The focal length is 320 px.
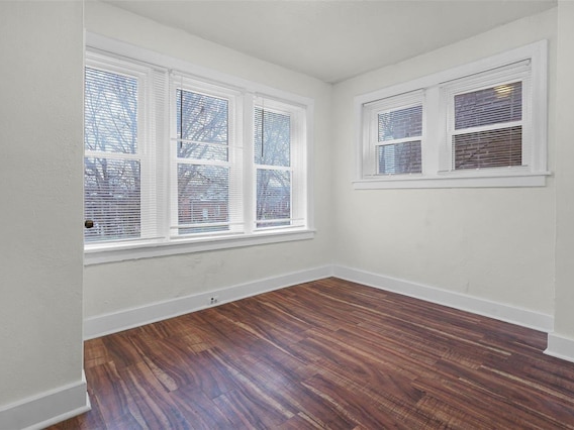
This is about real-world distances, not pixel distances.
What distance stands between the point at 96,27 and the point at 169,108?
0.75 metres

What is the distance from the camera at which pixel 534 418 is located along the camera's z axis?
1.52 meters

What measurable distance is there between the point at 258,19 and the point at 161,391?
2.85 metres

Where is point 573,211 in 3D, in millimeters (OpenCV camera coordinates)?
(1935, -24, 2057)

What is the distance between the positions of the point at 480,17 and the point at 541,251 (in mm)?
2033

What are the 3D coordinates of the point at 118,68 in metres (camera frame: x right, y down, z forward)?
(-1.40, -1.22, 2.68)

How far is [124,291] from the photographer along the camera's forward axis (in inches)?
105

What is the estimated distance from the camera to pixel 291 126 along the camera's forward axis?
4004mm

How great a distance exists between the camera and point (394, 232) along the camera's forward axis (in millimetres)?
3611

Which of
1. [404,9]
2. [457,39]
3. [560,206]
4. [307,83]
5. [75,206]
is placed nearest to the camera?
[75,206]

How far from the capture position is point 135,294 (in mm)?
2732

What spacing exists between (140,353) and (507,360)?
2.51m

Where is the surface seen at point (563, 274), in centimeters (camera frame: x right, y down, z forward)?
(191, 41, 211)

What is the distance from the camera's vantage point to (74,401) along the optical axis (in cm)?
162

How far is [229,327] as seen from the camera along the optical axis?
2664 millimetres

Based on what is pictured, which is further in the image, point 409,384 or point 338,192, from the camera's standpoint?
point 338,192

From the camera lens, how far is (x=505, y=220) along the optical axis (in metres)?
2.74

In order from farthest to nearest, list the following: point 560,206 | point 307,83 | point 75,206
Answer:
point 307,83 → point 560,206 → point 75,206

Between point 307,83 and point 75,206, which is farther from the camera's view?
point 307,83

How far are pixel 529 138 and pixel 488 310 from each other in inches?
61.7

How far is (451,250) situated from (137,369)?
2885 millimetres

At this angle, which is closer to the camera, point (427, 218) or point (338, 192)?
point (427, 218)

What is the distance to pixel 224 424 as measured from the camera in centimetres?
153
